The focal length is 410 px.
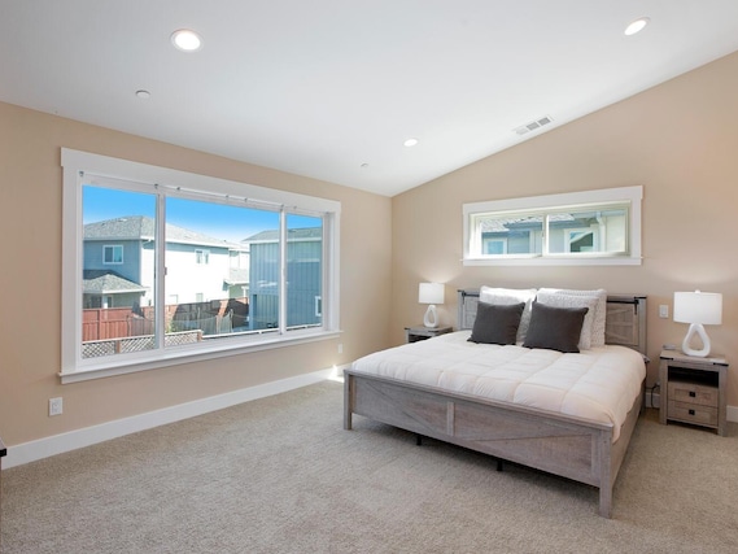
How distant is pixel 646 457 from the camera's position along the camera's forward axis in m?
2.84

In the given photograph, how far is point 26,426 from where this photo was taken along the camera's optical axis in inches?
113

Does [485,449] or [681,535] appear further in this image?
[485,449]

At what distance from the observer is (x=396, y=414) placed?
10.2ft

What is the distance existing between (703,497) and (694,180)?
2752 millimetres

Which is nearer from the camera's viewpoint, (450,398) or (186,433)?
(450,398)

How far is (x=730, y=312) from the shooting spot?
11.6 ft

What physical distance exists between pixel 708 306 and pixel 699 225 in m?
0.85

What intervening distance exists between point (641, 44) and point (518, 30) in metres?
1.18

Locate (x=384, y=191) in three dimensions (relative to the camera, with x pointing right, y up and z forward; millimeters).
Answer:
(215, 1163, 5574)

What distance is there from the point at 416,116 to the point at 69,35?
2528 millimetres

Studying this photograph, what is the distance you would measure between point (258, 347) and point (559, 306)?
297 centimetres

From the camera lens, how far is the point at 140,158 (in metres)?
3.40

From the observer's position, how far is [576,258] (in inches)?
169

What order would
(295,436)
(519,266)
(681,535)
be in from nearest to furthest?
1. (681,535)
2. (295,436)
3. (519,266)

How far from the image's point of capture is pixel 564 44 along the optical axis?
116 inches

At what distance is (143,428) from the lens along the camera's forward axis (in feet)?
11.2

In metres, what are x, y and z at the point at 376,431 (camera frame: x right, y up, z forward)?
(0.07, -1.25, 3.34)

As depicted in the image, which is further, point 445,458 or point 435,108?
point 435,108

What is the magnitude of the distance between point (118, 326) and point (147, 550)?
2024 mm

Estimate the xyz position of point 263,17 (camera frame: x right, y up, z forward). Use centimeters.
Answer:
(-59, 147, 234)

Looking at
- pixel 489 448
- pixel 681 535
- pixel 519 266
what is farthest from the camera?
pixel 519 266

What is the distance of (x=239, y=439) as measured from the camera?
321 centimetres
